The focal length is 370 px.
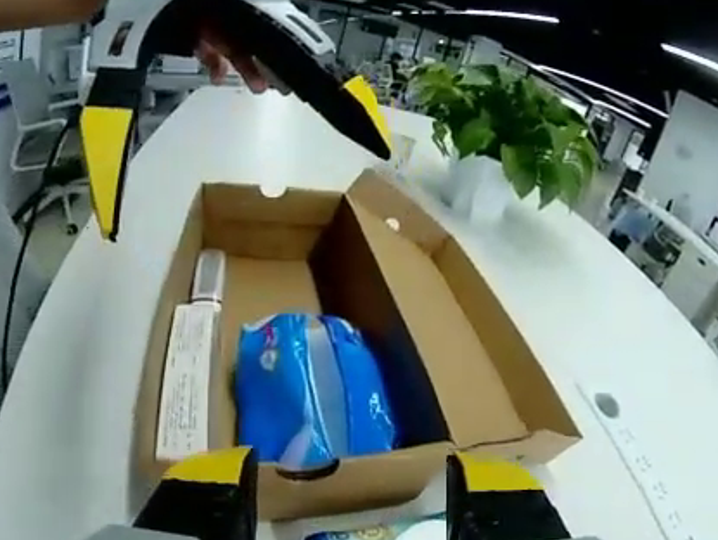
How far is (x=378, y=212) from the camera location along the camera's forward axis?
413 mm

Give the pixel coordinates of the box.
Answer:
(467, 359)

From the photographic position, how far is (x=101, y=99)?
0.10m

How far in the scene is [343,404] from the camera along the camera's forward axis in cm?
20.6

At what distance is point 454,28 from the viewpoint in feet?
17.61

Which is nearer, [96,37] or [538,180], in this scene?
[96,37]

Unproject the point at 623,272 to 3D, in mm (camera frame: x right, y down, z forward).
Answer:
(643, 0, 720)

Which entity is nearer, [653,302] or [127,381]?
[127,381]

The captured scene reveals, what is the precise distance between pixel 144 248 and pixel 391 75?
6.41 m

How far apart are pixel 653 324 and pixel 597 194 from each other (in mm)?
4891

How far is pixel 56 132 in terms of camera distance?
4.028ft

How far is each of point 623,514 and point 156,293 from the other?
0.50m

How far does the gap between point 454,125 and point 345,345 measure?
20.30 inches

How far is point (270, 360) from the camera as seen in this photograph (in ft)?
0.74

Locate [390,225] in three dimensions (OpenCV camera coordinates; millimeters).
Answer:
(37, -52, 427)

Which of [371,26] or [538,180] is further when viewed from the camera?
[371,26]

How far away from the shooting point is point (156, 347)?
0.593ft

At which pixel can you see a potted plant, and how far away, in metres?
(507,127), 0.540 metres

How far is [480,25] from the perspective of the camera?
5091 millimetres
